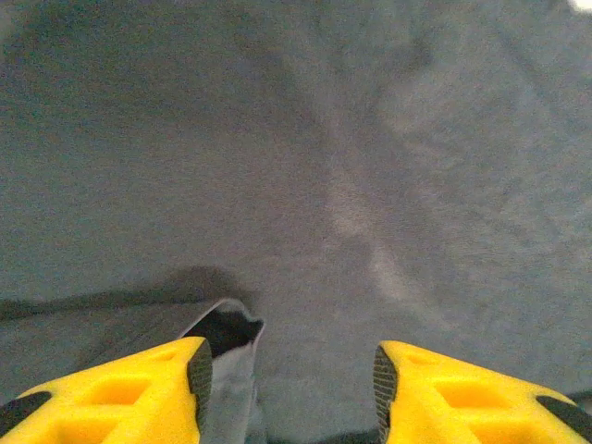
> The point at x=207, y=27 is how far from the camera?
169 mm
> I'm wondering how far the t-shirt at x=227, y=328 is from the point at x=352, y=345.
75 mm
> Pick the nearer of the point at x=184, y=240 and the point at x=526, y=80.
The point at x=184, y=240
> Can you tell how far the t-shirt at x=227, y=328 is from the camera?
176 mm
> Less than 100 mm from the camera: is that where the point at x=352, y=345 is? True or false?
False
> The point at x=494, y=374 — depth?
72 mm
